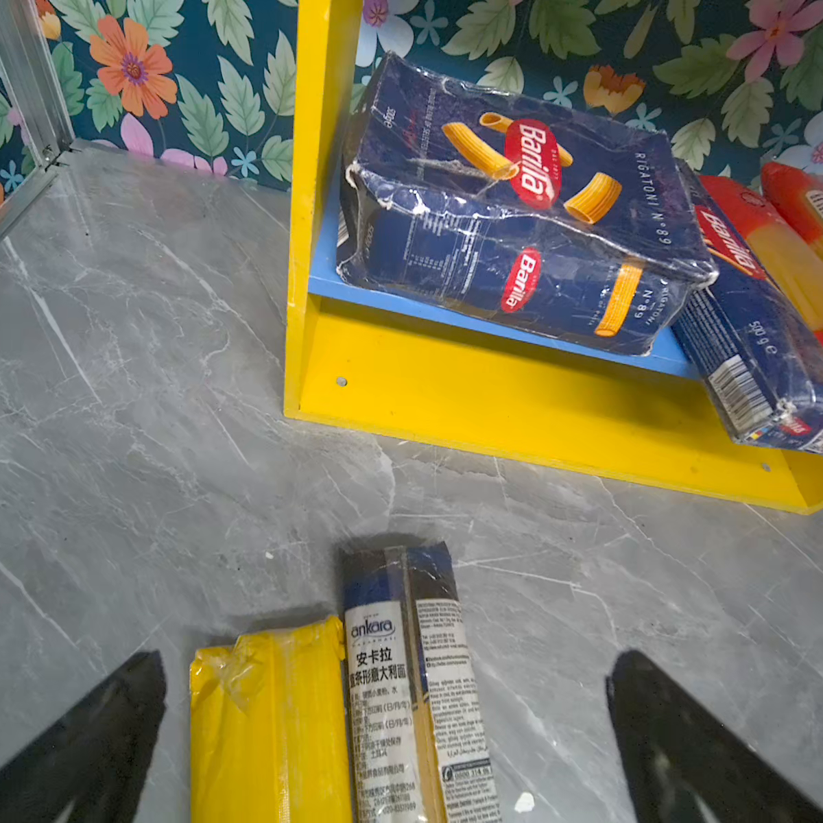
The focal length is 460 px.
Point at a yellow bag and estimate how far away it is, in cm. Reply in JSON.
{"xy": [269, 728], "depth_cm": 24.8}
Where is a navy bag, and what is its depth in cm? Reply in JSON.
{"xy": [401, 677], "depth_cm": 27.0}
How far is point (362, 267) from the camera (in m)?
0.257
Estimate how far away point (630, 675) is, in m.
0.089
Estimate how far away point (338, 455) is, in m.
0.377
